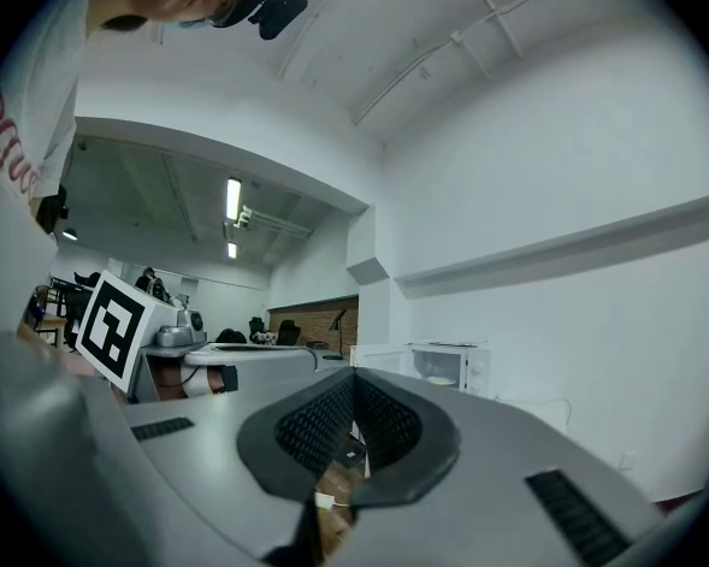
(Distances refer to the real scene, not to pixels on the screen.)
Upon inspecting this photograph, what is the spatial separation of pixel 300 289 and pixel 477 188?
308.3 cm

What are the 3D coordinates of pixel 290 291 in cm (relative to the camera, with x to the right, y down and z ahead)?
(-139.0, 18.5, 385.8)

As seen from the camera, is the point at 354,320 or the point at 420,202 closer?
the point at 420,202

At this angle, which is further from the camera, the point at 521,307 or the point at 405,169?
the point at 405,169

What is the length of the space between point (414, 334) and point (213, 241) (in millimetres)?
6855

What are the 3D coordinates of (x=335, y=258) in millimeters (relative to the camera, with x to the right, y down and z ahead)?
(-259, -339, 2415)

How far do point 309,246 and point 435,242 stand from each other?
8.726ft

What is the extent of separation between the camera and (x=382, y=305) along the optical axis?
1426mm

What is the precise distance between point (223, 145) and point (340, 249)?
1.691m

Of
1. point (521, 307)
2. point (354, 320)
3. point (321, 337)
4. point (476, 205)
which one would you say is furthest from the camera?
point (321, 337)

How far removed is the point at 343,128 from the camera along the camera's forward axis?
1.531 metres

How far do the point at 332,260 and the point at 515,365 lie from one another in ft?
7.255

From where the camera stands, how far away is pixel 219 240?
5.018 m

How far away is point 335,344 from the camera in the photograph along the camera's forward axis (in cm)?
227.9

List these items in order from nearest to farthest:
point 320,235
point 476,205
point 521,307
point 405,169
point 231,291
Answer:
1. point 521,307
2. point 476,205
3. point 405,169
4. point 320,235
5. point 231,291

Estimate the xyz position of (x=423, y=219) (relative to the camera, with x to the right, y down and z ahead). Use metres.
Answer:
(0.509, -0.476, 1.260)

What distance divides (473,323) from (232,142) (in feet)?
6.484

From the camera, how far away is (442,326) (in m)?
1.160

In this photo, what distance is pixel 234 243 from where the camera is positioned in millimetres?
4299

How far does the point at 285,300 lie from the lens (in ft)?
13.358

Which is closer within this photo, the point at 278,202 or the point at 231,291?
the point at 278,202

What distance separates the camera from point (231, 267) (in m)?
5.549

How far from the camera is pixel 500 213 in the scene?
0.803 metres
